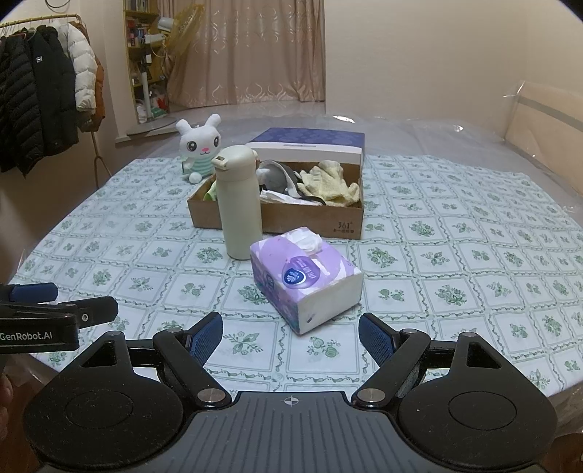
The spot at 226,247 sits 0.47 metres from the camera.
In the real scene, the spot at 314,133 and the spot at 442,56 are separated by 1.08 metres, point to point.
The distance between the lens and the spot at 107,185 is 0.75 metres.
By my estimate, the spot at 133,129 is 1.60 metres from the camera.
